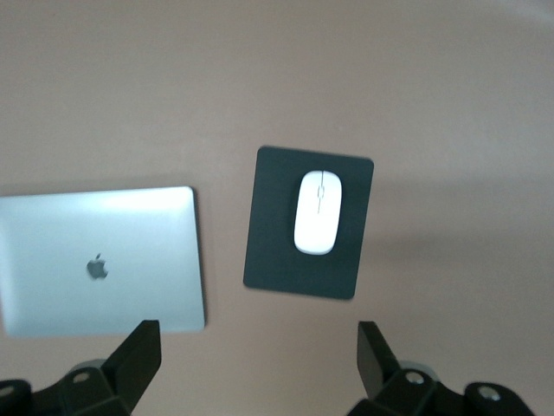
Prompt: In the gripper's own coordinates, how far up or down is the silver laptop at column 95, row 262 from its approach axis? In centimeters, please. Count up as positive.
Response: -4.0

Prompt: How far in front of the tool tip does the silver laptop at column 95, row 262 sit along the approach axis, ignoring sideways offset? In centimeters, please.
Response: 32.0

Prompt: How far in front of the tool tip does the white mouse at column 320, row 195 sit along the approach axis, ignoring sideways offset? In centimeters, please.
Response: 29.7

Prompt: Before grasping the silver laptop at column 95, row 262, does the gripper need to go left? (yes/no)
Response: Yes.

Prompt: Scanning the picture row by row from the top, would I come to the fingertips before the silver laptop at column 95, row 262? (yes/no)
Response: No.

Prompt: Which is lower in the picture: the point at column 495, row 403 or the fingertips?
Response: The point at column 495, row 403.

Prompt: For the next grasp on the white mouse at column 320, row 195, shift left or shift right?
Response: right

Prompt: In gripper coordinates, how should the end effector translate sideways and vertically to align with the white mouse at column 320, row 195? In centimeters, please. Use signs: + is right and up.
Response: 6.5, 5.9

